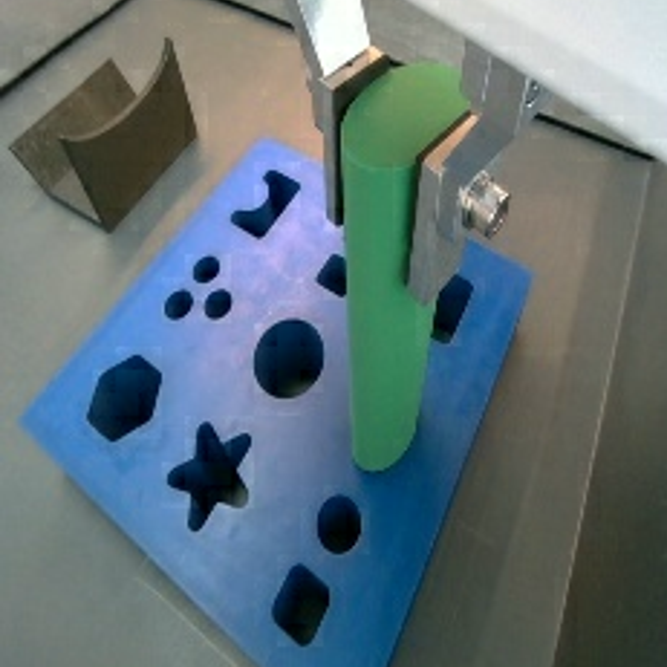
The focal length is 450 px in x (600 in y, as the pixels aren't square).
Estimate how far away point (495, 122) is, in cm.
9.9
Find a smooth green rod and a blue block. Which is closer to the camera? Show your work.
Smooth green rod: at (385, 131), depth ≈ 12.6 cm
Blue block: at (255, 500), depth ≈ 23.5 cm
Depths: 12.6 < 23.5
Answer: smooth green rod
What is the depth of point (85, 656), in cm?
24.9
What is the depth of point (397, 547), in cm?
22.3
